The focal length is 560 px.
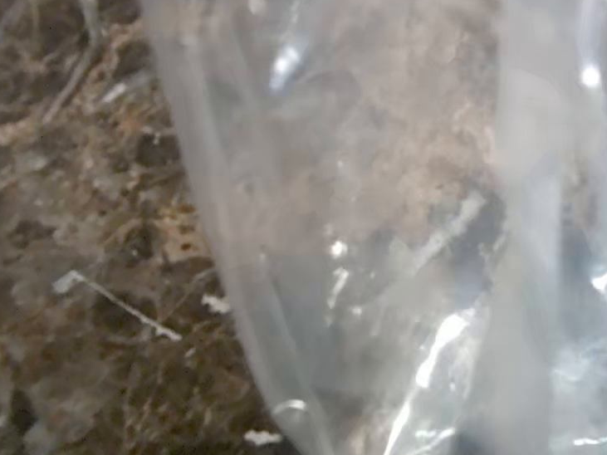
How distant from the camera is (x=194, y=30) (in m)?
0.11

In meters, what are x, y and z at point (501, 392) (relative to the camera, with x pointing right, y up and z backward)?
(0.046, -0.035, -0.128)

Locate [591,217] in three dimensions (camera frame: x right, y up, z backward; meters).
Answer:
(0.070, 0.002, -0.129)

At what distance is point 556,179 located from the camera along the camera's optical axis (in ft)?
0.41

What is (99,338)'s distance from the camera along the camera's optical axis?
11.3cm

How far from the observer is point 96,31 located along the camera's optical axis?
0.11m

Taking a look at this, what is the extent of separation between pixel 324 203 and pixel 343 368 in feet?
0.11

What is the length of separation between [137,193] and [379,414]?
66 mm

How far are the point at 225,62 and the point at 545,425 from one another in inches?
4.16

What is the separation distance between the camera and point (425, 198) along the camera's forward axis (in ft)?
0.40

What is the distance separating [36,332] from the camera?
0.366 feet

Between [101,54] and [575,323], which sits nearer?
[101,54]

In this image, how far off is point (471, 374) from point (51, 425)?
3.27 inches

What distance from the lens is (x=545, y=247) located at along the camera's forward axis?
12.8 cm

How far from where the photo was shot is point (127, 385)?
11.5 centimetres

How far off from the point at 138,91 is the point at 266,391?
0.06m

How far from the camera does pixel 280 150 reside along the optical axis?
116 mm

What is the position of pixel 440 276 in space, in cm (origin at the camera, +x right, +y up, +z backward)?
(3.1, -1.0, -12.4)

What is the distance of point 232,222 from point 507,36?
0.07 m
